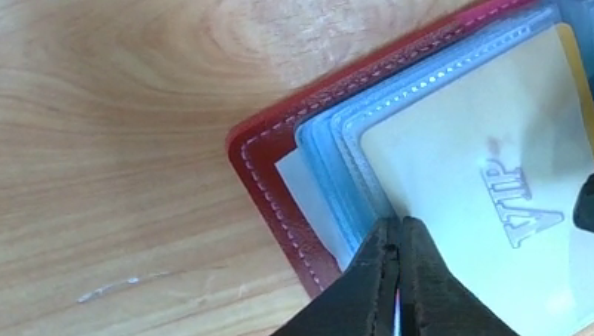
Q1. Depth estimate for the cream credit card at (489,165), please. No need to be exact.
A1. 144 mm

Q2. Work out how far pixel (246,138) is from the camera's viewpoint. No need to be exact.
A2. 138 mm

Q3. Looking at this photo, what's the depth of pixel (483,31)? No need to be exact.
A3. 137 mm

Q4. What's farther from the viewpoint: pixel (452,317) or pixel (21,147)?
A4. pixel (21,147)

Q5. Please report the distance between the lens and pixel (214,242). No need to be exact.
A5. 148 mm

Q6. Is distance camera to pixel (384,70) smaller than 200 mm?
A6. yes

